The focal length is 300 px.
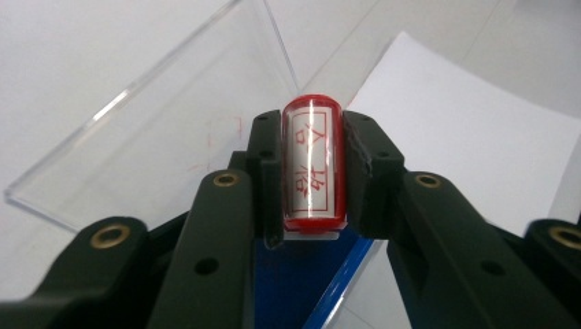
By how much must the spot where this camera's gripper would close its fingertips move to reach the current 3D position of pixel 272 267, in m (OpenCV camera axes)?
(-0.015, 0.061, 0.055)

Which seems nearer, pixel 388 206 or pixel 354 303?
pixel 388 206

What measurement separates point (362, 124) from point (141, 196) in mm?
158

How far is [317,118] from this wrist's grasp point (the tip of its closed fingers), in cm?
1.3

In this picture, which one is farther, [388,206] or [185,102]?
[185,102]

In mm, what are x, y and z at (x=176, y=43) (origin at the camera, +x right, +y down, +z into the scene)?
(-99, -105, 255)

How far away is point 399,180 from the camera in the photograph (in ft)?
0.273

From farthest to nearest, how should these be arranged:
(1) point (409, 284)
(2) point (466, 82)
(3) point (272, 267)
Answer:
(2) point (466, 82) → (3) point (272, 267) → (1) point (409, 284)

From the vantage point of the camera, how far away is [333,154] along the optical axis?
0.103m

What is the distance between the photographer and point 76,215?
0.189 metres

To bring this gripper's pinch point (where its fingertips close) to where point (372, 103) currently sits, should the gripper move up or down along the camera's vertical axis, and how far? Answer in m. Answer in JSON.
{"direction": "up", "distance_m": 0.042}

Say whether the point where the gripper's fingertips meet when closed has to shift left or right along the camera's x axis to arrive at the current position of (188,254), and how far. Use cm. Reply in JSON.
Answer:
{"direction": "left", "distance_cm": 2.4}

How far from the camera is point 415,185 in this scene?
0.077 m

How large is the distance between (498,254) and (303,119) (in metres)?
0.068

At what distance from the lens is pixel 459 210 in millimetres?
68

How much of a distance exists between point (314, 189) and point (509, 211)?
162 mm

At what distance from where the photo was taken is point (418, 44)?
0.817ft

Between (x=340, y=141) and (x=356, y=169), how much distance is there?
0.053 ft

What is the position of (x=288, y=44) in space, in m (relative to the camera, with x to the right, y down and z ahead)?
(-0.002, -0.102, 0.252)

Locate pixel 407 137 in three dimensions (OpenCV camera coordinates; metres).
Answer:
(0.084, -0.019, 0.212)

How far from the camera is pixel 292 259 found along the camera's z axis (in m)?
0.164

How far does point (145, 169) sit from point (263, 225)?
0.147 meters

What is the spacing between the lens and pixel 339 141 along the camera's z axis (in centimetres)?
10.5

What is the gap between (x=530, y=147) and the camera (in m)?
0.209

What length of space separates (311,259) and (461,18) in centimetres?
25.3

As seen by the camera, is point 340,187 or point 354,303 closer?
point 340,187

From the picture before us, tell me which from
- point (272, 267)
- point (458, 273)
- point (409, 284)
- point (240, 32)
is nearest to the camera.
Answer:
point (458, 273)
